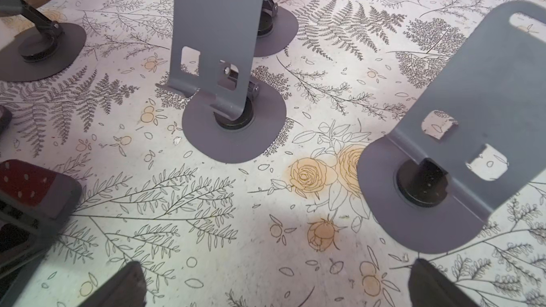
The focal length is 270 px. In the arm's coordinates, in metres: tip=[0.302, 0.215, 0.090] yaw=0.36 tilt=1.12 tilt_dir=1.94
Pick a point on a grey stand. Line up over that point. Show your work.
Grey stand: at (524, 99)
Spot straight below the gripper: (277, 302)
Error right in the image: about 0.113 m
Error up in the image: about 0.063 m
Image right, in the arm's axes = (cos(yaw), sin(yaw)) = (cos(0.36), sin(0.36)) = (0.936, 0.352)
Image up, in the arm's axes = (-sin(yaw), cos(yaw)) = (-0.352, 0.936)
Move = error right * image right + error up * image up = 0.113 * (0.936, 0.352) + 0.063 * (-0.352, 0.936) = (0.084, 0.099) m
Goal = tip + move = (0.302, 0.215) + (0.084, 0.099) = (0.386, 0.314) m
Length of the move = sqrt(0.084^2 + 0.099^2) = 0.130 m
Lined up before the move (within 0.02 m)? 0.130 >= 0.02, so no
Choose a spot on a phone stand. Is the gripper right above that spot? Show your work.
Phone stand: at (234, 115)
Spot straight below the gripper: (277, 302)
Error right in the image: about -0.024 m
Error up in the image: about 0.088 m
Image right, in the arm's axes = (cos(yaw), sin(yaw)) = (cos(0.36), sin(0.36)) = (0.936, 0.352)
Image up, in the arm's axes = (-sin(yaw), cos(yaw)) = (-0.352, 0.936)
Move = error right * image right + error up * image up = -0.024 * (0.936, 0.352) + 0.088 * (-0.352, 0.936) = (-0.053, 0.074) m
Goal = tip + move = (0.302, 0.215) + (-0.053, 0.074) = (0.249, 0.289) m
Length of the move = sqrt((-0.053)^2 + 0.074^2) = 0.091 m
Lined up (within 0.02 m)? 0.091 >= 0.02, so no
